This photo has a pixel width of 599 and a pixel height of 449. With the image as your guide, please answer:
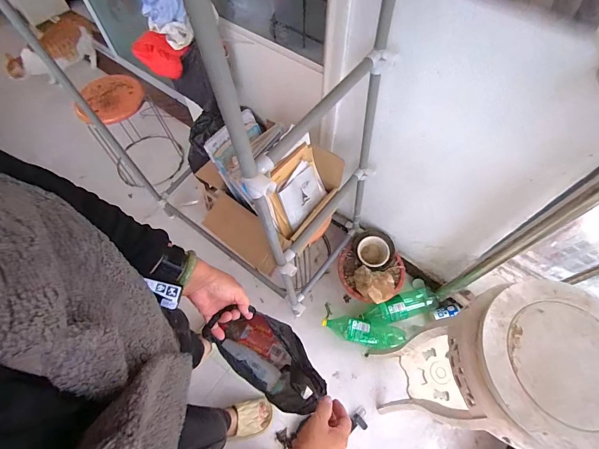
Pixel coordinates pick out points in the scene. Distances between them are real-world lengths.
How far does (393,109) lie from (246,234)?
617 millimetres

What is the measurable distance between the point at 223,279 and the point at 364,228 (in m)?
0.854

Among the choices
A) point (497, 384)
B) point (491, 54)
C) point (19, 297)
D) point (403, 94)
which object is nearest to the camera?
point (19, 297)

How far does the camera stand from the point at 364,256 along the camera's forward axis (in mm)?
1225

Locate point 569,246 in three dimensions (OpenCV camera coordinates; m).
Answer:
(0.816, 0.067, 0.947)

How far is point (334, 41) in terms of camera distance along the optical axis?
32.32 inches

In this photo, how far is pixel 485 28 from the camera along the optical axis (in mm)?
613

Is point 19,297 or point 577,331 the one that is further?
point 577,331

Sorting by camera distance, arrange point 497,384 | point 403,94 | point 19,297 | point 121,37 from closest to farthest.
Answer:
point 19,297, point 497,384, point 403,94, point 121,37

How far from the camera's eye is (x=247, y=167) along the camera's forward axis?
0.499 metres

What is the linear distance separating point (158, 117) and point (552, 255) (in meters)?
1.878

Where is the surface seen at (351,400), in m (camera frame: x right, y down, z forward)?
(0.187, 0.637, 1.141)

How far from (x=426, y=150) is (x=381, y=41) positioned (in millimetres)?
382

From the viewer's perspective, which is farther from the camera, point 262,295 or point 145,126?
point 145,126

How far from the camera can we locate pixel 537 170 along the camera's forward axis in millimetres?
732

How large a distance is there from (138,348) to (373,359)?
105.2 centimetres

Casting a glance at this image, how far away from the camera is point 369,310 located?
48.37 inches

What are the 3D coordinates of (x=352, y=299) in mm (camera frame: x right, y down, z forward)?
(219, 304, 1287)

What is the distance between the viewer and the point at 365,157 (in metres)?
0.927

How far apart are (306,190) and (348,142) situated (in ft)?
0.957

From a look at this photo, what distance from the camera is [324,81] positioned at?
0.915m

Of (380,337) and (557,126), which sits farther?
(380,337)

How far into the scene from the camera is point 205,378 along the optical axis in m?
1.160
